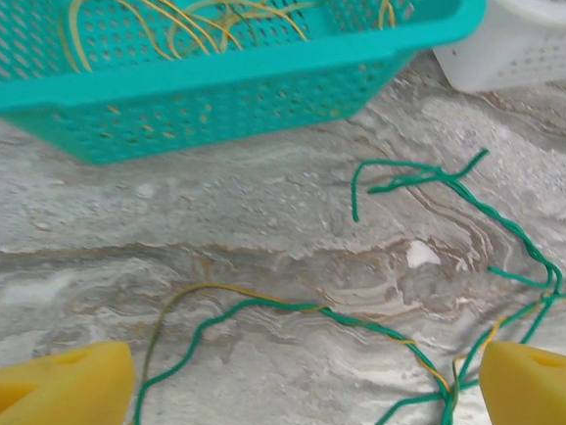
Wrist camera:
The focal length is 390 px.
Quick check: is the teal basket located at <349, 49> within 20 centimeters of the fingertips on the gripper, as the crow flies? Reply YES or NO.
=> YES
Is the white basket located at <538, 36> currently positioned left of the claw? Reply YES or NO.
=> NO
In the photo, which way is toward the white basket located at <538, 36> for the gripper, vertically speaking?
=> up
